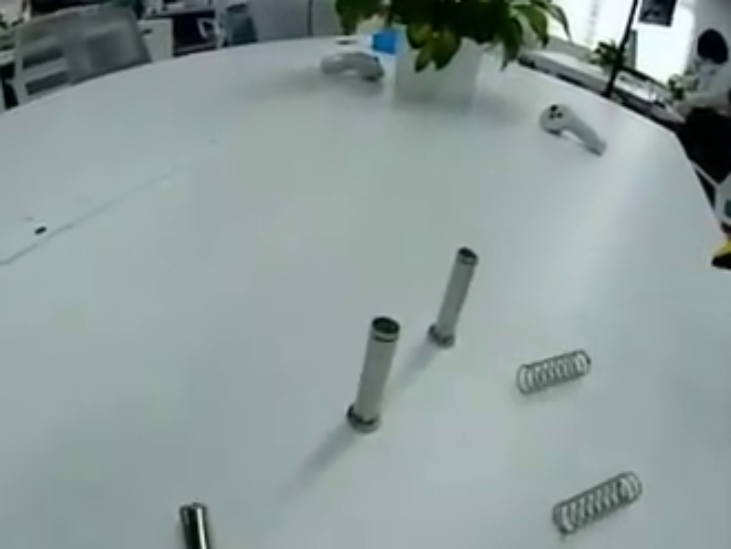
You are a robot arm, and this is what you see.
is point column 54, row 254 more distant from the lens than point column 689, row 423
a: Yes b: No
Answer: a
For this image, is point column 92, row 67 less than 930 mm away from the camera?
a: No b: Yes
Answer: a
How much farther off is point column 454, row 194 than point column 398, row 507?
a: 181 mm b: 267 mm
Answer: b
